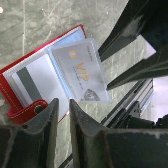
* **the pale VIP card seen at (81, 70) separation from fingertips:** 0.04 meters
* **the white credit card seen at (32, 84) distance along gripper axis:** 0.02 meters
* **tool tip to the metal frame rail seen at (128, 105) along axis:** 0.13 meters
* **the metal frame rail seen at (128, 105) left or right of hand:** right
